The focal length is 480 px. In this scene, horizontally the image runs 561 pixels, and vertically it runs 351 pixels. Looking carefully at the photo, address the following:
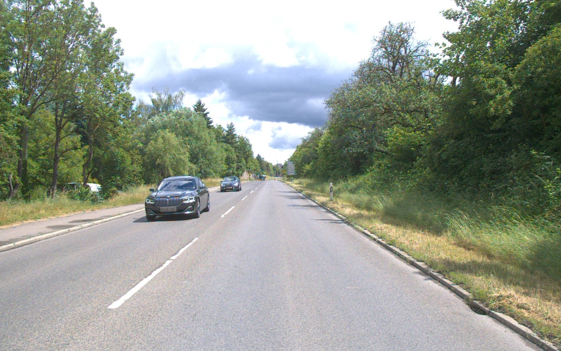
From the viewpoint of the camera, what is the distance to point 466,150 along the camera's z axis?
17.6 metres

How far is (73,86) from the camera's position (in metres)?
27.0

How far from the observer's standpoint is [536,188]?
1245cm

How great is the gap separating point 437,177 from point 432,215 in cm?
530

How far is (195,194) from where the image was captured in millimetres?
18008

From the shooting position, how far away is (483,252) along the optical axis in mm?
9970

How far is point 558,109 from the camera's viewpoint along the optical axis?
1301 centimetres

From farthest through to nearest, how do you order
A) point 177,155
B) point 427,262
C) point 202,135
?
point 202,135 → point 177,155 → point 427,262

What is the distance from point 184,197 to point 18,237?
19.3ft

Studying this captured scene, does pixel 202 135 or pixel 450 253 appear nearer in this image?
pixel 450 253

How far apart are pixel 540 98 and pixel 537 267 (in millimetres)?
7231

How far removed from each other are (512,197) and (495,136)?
129 inches

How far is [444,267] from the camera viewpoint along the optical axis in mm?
7511

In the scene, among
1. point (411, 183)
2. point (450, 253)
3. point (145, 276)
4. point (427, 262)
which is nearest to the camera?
point (145, 276)

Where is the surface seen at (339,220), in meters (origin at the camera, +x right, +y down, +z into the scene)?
(2.01, 1.48, 16.44)

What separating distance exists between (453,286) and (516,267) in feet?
6.62

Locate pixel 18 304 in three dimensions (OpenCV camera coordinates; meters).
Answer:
(-3.26, 1.53, 6.04)

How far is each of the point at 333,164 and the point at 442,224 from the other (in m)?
38.9

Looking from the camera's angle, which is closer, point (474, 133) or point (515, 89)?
point (515, 89)

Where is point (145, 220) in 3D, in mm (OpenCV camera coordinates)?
(-5084, 1606, 18274)

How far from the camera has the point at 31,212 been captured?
1868 centimetres

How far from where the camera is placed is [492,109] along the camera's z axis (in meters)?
12.9

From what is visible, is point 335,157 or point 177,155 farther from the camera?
point 177,155
